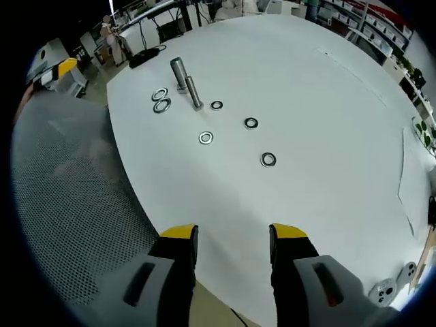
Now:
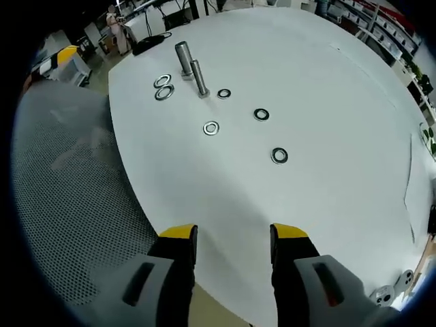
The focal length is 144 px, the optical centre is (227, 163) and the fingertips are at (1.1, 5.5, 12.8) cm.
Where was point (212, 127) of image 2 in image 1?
[206, 136]
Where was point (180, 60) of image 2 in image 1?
[176, 75]
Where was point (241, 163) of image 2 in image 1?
[234, 168]
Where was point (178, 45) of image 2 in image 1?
[173, 61]
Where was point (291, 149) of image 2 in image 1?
[280, 153]
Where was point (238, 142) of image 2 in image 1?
[230, 149]
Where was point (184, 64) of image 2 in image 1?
[179, 79]
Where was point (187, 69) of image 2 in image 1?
[181, 83]
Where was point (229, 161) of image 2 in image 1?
[223, 167]
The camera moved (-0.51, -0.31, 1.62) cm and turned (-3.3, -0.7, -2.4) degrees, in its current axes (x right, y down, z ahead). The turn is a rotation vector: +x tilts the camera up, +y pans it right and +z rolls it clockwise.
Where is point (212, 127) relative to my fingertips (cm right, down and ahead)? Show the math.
Same point in image 1: (206, 136)
Lens distortion: small
Corrected for the turn = (206, 136) rotated by (3.3, 0.7, 2.4) degrees = (209, 127)
Disparity in x = 209 - 212 = -3 px, too small to triangulate
Depth by eye ≈ 17.2 cm
Right of the camera = (x - centre x) · depth / focal length = (212 - 227) · 17.2 / 144 = -1.8 cm
Down from the camera = (y - centre y) · depth / focal length = (127 - 163) · 17.2 / 144 = -4.3 cm
Offset = (right, down, depth) - fingertips = (-1.8, -4.3, 17.2) - (1.1, 5.5, 12.8) = (-2.9, -9.8, 4.4) cm
Would closing now pinch that exact spot? no
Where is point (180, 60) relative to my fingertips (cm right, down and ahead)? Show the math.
Same point in image 1: (176, 75)
Lens distortion: too large to triangulate
Depth by eye ≈ 16.9 cm
Right of the camera ≈ -7.1 cm
Down from the camera ≈ -15.4 cm
Offset = (right, down, depth) - fingertips = (-7.1, -15.4, 16.9) - (1.1, 5.5, 12.8) = (-8.2, -20.9, 4.1) cm
Would closing now pinch that exact spot? no
